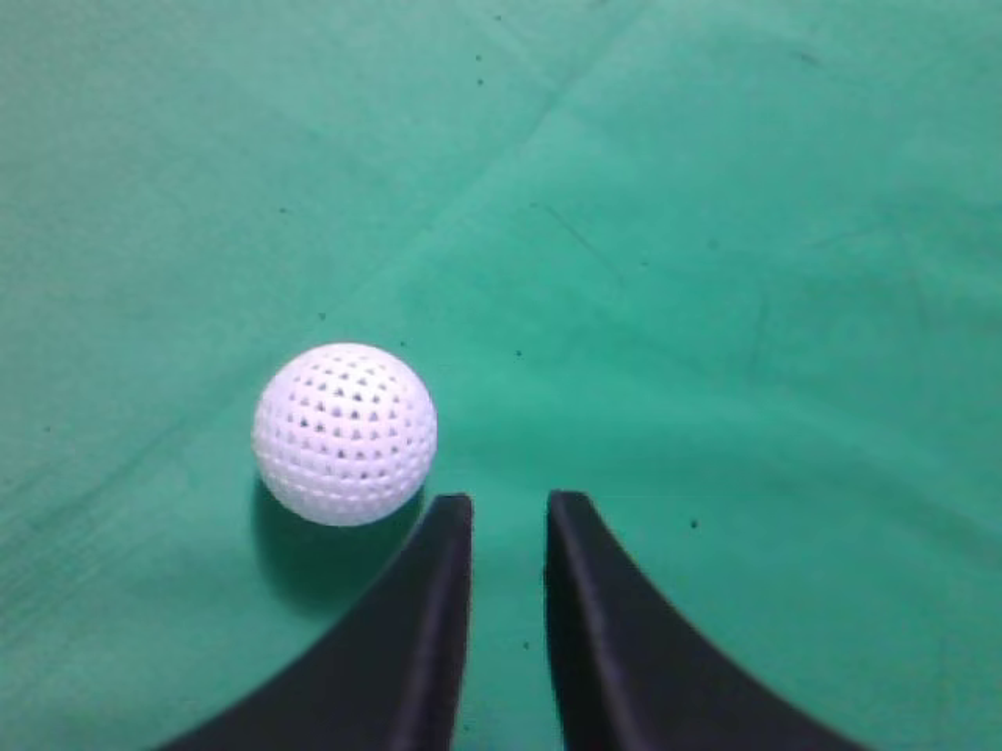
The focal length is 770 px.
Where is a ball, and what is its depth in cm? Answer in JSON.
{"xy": [346, 421], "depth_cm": 15.4}
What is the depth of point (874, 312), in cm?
21.3
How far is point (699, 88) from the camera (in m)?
0.213
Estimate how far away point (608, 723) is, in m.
0.065
